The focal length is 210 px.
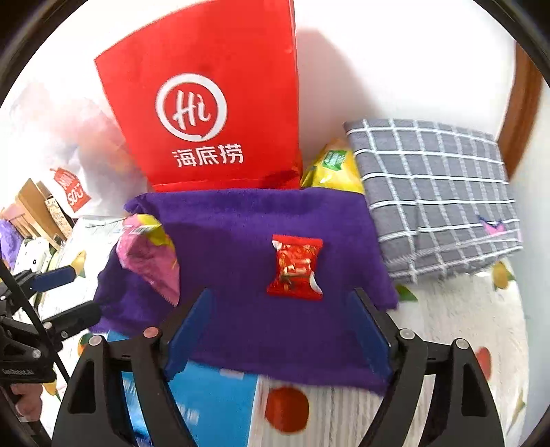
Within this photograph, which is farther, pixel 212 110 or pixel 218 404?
pixel 212 110

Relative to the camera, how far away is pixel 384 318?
3.08 inches

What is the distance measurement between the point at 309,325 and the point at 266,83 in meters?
0.236

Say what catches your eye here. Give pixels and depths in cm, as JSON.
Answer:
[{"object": "small red foil sweet wrapper", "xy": [296, 266], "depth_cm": 21.1}, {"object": "grey checked folded cloth", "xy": [437, 196], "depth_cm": 22.8}, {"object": "yellow snack bag", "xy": [333, 169], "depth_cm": 26.3}]

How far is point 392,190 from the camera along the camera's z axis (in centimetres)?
22.4

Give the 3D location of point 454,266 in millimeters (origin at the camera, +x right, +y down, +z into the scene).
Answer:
(203, 37, 182)

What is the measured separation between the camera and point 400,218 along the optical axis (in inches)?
8.29

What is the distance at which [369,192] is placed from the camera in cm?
23.1

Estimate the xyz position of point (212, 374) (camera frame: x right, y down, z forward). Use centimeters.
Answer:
(-4.9, 10.2, 12.4)

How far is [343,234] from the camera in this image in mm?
236

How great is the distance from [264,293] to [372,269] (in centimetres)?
11.3

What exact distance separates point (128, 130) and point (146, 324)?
0.240 meters

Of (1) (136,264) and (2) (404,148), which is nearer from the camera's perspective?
(1) (136,264)

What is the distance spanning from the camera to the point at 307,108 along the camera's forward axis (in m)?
0.290

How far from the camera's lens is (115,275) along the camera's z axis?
21.4 centimetres

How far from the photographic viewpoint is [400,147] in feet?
0.802

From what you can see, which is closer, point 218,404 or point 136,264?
point 218,404

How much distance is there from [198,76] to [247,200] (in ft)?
0.544
